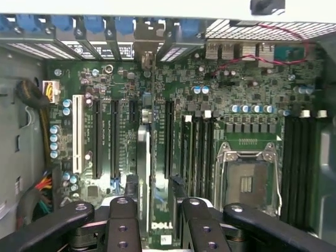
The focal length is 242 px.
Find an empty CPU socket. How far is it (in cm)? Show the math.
Position in the image: (246, 182)
Opposite edges: (215, 178), (277, 178)
Size in pixels = 277 - 215 = 62 px
True size ≈ 7.6 cm
Distance from the camera = focal length * true size / size in pixels = 242 * 7.6 / 62 = 29.7 cm
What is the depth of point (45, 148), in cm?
26.6
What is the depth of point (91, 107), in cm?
26.8
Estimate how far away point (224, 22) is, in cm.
17.8
